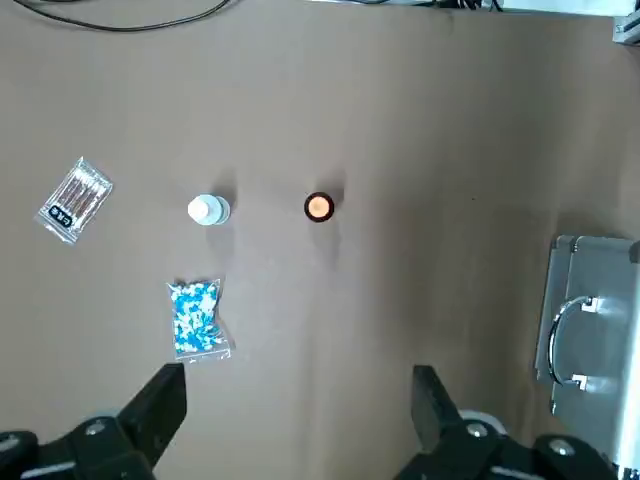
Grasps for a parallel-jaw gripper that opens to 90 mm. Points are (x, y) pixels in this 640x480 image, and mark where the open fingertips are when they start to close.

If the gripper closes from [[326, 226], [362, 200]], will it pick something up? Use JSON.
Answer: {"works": false, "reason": "slips"}

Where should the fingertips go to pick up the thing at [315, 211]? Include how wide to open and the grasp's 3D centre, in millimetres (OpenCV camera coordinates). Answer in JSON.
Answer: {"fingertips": [[298, 207], [338, 207]], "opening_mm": 59, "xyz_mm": [-4, -56, 573]}

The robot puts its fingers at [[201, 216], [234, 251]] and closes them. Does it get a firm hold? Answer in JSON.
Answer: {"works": false, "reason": "finger_hits_object"}

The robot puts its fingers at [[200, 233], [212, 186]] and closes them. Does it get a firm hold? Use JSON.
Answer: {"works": true}

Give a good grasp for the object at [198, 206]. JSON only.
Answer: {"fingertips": [[206, 231], [208, 188]]}

